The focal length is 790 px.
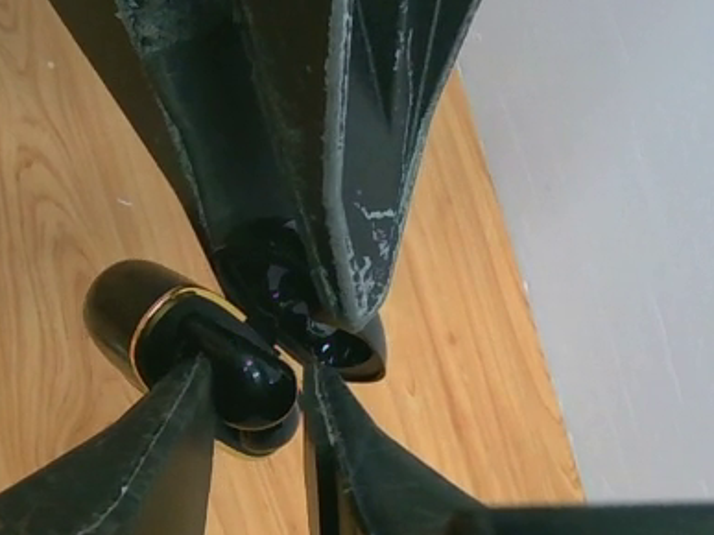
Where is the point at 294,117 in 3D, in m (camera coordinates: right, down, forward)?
(-0.010, -0.023, 0.123)

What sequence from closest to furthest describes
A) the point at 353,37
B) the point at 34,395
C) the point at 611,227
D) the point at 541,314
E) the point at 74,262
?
the point at 353,37 → the point at 34,395 → the point at 74,262 → the point at 611,227 → the point at 541,314

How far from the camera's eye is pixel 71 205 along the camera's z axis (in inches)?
12.55

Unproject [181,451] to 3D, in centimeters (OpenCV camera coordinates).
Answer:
(-2.5, 2.6, 11.1)

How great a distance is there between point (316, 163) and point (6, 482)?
0.218 m

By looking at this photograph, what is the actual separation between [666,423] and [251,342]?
0.457m

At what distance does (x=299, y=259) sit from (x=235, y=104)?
0.102 ft

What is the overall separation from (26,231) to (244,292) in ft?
0.620

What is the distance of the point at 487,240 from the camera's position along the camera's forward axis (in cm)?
54.6

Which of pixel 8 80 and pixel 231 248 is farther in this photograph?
pixel 8 80

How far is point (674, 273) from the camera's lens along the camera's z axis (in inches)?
19.94

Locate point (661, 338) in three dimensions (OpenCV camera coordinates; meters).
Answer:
(0.192, 0.046, 0.521)

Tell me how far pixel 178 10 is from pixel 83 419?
0.214 meters

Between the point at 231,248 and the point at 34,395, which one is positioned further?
the point at 34,395

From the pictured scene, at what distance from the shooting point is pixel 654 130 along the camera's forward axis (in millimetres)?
492

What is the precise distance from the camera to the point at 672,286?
508 millimetres

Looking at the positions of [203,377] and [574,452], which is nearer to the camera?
[203,377]

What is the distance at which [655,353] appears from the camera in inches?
20.68

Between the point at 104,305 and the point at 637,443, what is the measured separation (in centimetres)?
47.6

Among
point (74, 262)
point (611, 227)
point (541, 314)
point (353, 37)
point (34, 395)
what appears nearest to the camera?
point (353, 37)

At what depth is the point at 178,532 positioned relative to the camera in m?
0.106

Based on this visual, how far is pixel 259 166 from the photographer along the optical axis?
0.150 meters

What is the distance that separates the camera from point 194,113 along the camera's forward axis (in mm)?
141
